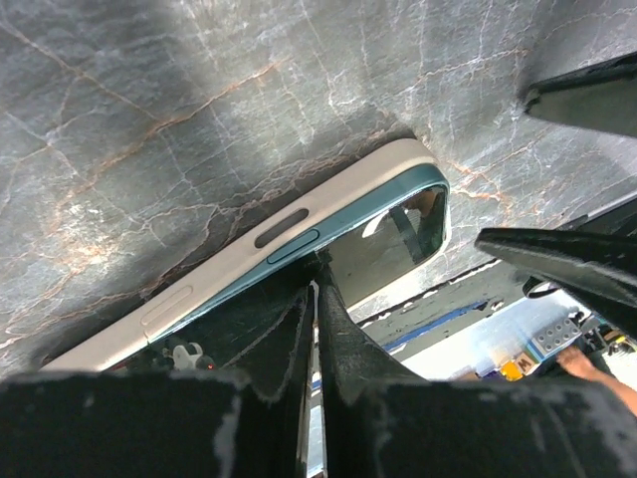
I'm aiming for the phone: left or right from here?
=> Right
